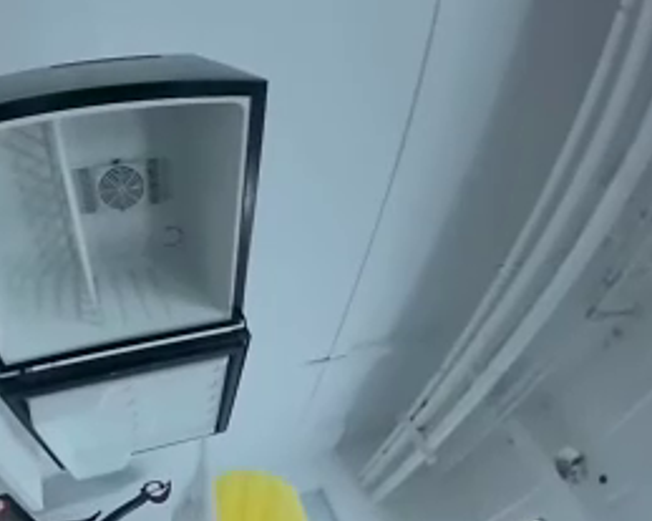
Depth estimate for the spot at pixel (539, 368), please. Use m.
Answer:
2.28 meters
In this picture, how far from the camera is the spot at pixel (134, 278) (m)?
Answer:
0.70 meters
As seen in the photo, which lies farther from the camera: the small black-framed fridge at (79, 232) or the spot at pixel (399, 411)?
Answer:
the spot at pixel (399, 411)
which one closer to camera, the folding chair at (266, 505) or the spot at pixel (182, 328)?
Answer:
not in frame
